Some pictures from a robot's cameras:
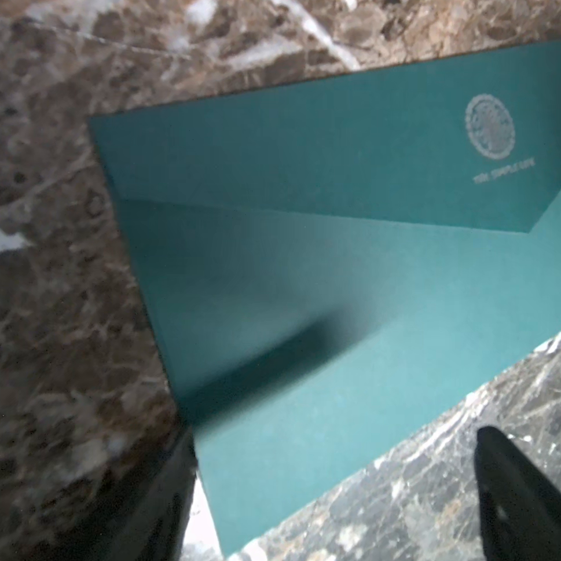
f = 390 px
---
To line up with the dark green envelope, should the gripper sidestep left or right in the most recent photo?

right

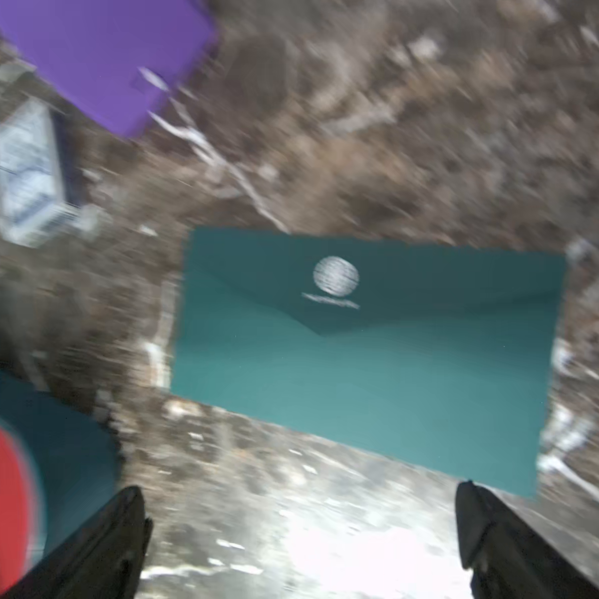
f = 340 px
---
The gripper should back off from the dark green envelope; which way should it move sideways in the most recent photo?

left

